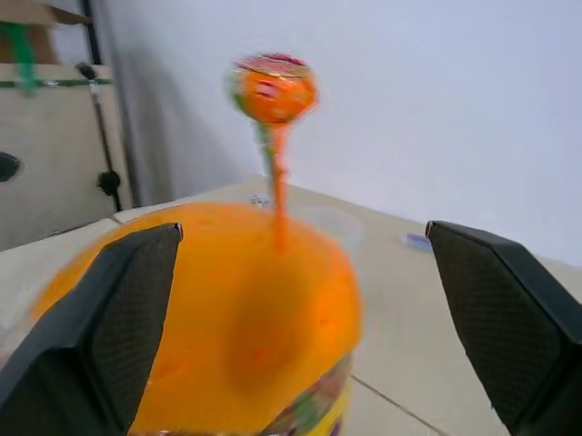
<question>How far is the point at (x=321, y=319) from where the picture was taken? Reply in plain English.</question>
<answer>About 137 millimeters.</answer>
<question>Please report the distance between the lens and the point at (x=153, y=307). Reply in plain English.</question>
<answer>Roughly 80 millimeters.</answer>
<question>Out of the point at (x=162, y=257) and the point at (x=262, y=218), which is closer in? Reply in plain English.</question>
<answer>Pretty sure it's the point at (x=162, y=257).</answer>
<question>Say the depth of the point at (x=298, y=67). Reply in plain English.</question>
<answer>Close to 141 millimeters.</answer>
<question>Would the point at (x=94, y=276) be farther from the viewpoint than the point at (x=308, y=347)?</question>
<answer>No</answer>
